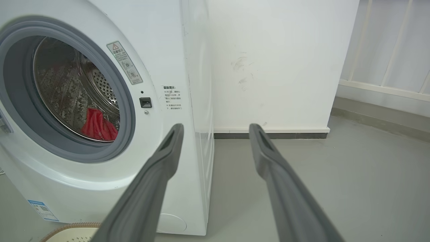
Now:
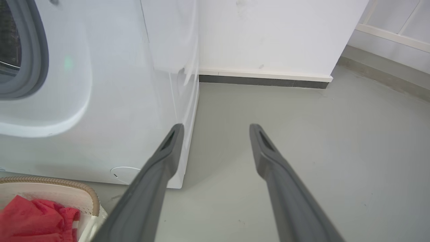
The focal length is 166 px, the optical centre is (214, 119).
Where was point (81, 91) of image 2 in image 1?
[148, 156]
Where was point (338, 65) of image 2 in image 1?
[335, 116]
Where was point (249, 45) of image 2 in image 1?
[253, 108]
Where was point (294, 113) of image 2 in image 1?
[300, 162]
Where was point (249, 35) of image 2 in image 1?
[252, 101]
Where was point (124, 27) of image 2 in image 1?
[184, 124]
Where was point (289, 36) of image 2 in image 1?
[284, 100]
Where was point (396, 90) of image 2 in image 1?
[394, 134]
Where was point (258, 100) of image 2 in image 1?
hidden
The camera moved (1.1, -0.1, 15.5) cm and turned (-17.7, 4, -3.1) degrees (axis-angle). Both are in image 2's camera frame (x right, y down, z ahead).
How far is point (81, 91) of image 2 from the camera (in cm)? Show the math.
In image 1: (148, 156)
Lens distortion: small
Corrected for the turn = (148, 156) rotated by (17.7, -4, 3.1) degrees = (135, 100)
Disparity in x = 135 − 81 = 54 px
Pixels from centre = 135 − 214 = -79 px
Depth = (focal length × move right − pixels from centre × move ahead) / disparity = (166 × 1.1 − (-79) × 15.5) / 54 = (182.6 − (-1224.5)) / 54 = 1407.1 / 54 = 26.1 cm
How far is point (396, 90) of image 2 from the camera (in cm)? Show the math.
In image 1: (394, 134)
Lens distortion: too large to triangulate
Depth ≈ 91.1 cm
